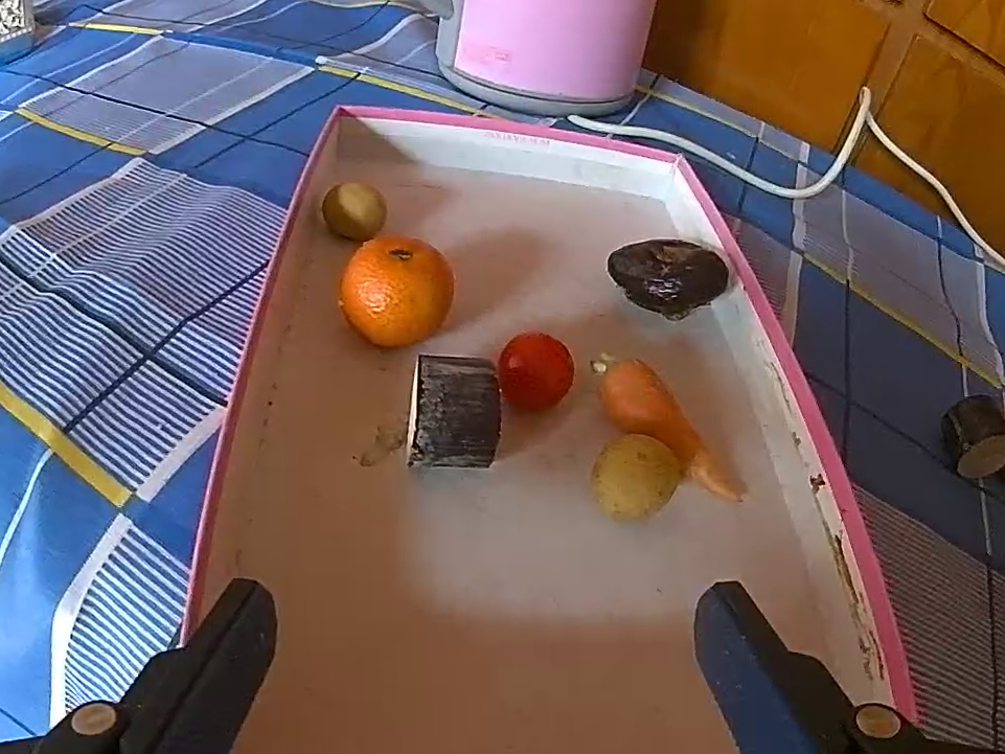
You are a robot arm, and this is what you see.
The vertical direction in the picture that takes the round fruit at 538,368 to the tray at 485,642 is down.
If the tray at 485,642 were picked up and set down at the carrot, it would have traveled across the image to the right.
Pushing the round fruit at 538,368 to the kettle moves it, in depth from the camera, farther
Pushing the orange at 397,283 to the kettle moves it, in depth from the camera, farther
depth from camera, the kettle vs the tray at 485,642: farther
